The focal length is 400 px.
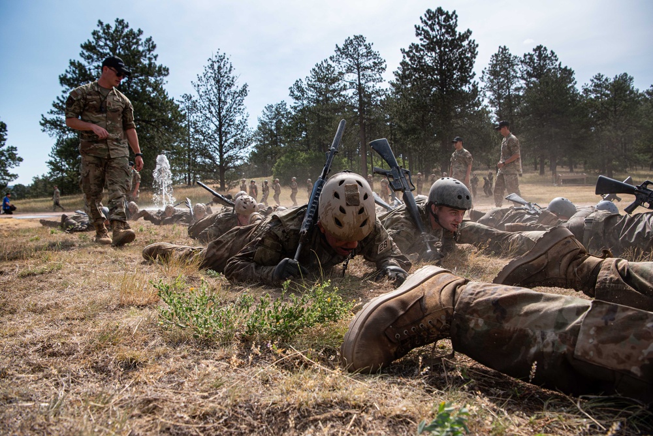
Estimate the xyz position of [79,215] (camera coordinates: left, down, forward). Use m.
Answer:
(5.73, -0.07, 9.30)

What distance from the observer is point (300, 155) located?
3981 cm

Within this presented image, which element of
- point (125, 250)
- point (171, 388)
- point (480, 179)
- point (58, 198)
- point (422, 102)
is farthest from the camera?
point (480, 179)

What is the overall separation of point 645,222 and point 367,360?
4.16 metres

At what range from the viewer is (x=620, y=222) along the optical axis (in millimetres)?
4516

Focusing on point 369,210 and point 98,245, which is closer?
point 369,210

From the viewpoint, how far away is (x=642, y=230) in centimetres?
426

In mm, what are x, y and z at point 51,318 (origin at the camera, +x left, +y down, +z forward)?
(1630, 598, 2369)

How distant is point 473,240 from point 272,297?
3042 millimetres

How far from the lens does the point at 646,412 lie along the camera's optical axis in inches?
52.6

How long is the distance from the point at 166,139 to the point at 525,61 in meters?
35.7

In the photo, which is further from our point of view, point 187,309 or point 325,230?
point 325,230

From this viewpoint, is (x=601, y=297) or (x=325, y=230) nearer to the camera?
(x=601, y=297)

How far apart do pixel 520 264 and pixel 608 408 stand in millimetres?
1207

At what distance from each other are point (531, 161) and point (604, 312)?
62334 millimetres

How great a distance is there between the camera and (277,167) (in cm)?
3994

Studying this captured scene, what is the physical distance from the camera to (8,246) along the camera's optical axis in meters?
4.94

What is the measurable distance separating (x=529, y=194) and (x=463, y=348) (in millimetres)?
24611

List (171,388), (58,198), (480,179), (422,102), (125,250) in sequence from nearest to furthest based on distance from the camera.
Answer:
(171,388)
(125,250)
(58,198)
(422,102)
(480,179)

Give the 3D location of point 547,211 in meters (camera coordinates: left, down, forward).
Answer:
(-3.48, -0.10, 6.29)

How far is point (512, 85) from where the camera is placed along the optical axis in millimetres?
41156

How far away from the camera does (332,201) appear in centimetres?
320

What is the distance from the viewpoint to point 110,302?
2713 millimetres
